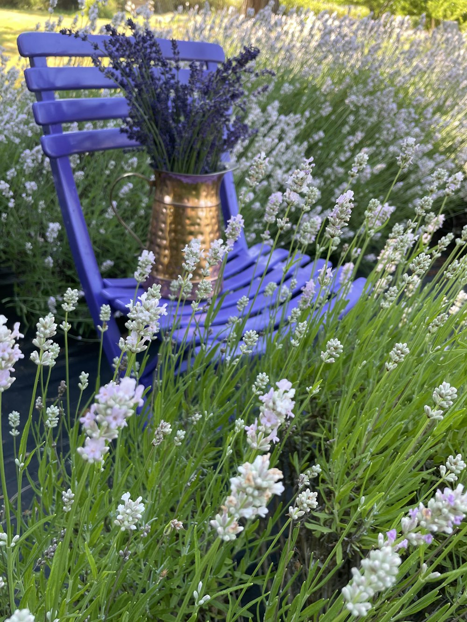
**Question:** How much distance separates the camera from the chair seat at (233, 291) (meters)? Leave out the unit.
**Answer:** 1.752

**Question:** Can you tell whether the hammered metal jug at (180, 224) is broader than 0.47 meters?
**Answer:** No.

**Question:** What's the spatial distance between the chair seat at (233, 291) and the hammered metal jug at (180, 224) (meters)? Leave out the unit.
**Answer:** 0.184

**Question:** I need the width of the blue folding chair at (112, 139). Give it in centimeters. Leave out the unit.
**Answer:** 45.3

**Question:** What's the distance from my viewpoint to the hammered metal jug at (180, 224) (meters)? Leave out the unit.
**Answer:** 1.656

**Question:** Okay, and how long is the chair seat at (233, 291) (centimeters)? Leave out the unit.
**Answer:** 47.4

